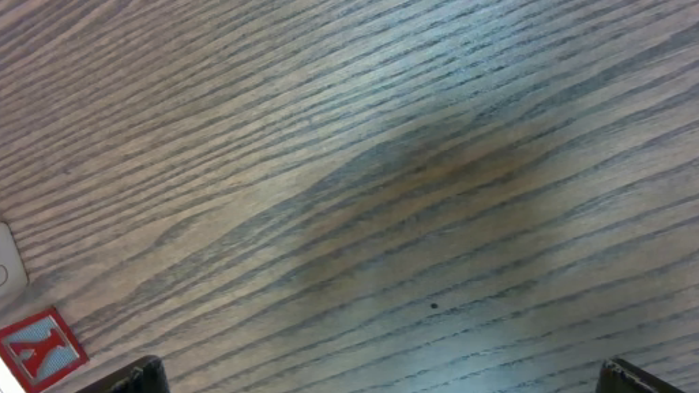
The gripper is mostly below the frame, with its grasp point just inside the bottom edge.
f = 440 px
- What is the projected distance from the fingertips to the red-bordered block at [36, 344] along the approach direction?
Options: 5.2 inches | 2.8 inches | 9.6 inches
- 2.8 inches
- Tell me whether the red-bordered block at [36, 344] is left or right of the end effector.
Options: right | left
- left
